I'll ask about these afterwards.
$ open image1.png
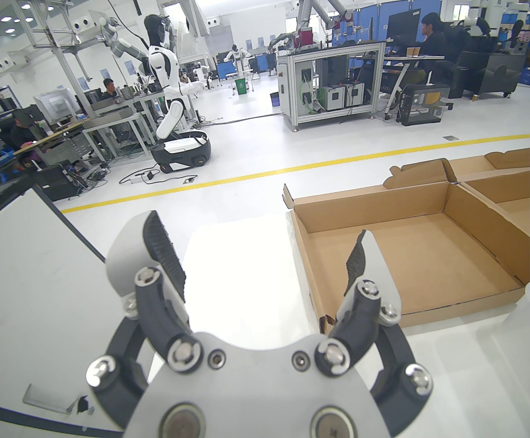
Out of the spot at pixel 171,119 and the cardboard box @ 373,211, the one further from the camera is the spot at pixel 171,119.
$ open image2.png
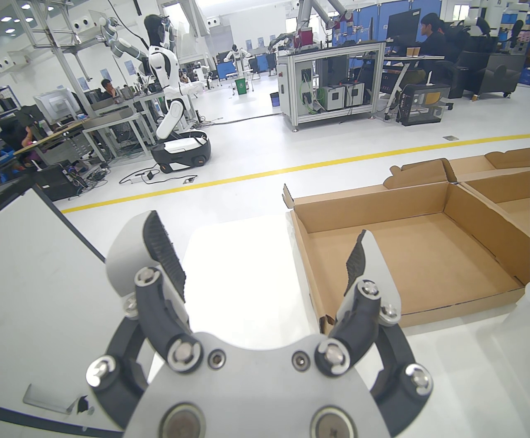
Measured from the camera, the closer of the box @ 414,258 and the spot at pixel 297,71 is the box @ 414,258.
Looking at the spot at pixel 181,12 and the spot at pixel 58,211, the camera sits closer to the spot at pixel 58,211.
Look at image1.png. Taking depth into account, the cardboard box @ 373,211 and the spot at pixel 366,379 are 0.29 m apart.
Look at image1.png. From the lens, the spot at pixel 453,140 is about 1.97 m away.
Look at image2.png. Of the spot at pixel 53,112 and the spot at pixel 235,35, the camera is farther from the spot at pixel 235,35.
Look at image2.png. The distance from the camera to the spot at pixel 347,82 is 2.76 m.
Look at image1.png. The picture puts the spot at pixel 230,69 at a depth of 5.85 m.
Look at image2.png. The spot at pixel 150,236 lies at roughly 0.09 m from the camera.
